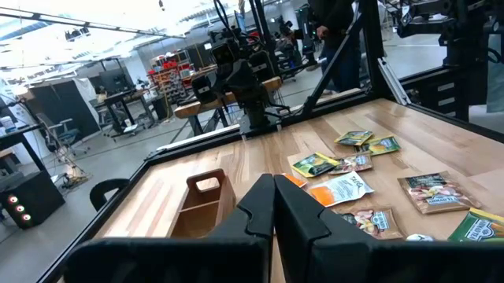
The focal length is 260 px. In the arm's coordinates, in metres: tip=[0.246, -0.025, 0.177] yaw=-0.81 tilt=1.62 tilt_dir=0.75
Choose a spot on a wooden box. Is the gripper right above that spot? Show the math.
Wooden box: at (209, 204)
Where the gripper would land: below the picture
Offset right in the picture ≈ -0.117 m
Offset up in the picture ≈ 0.235 m
Picture right, in the arm's axes = (cos(yaw), sin(yaw)) = (cos(-0.81), sin(-0.81)) = (0.689, -0.724)
Picture up, in the arm's axes = (-sin(yaw), cos(yaw)) = (0.724, 0.689)
Move = offset right × picture right + offset up × picture up = -0.117 × (0.689, -0.724) + 0.235 × (0.724, 0.689) = (0.090, 0.247) m
Target = tip + move = (0.246, -0.025) + (0.090, 0.247) = (0.336, 0.222) m
Length of the move = √(0.090² + 0.247²) = 0.263 m
Lined up (within 0.02 m)? 0.263 ≥ 0.02, so no
